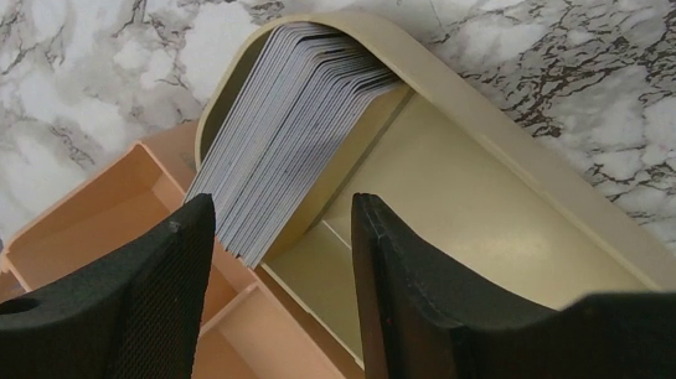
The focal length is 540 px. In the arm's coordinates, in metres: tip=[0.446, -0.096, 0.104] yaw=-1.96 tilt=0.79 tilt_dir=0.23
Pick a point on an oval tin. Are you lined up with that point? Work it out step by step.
Oval tin: pixel (473, 206)
Spot straight below the gripper: (390, 138)
Gap right in the image ≈ 0.035 m
Gap up in the image ≈ -0.024 m
Image right, in the arm's axes = (cos(yaw), sin(yaw)) = (cos(-1.96), sin(-1.96)) = (-0.379, -0.925)
Image up, in the arm's axes = (-sin(yaw), cos(yaw)) = (0.925, -0.379)
Move = gap right · image right + gap up · image up = 0.035 · (-0.379, -0.925) + (-0.024) · (0.925, -0.379) = (-0.035, -0.023) m
New position = tip + move = (0.446, -0.096) + (-0.035, -0.023) = (0.411, -0.119) m
Distance to move = √((-0.035)² + (-0.023)²) = 0.042 m
Lined up (within 0.02 m)? 0.042 ≥ 0.02, so no
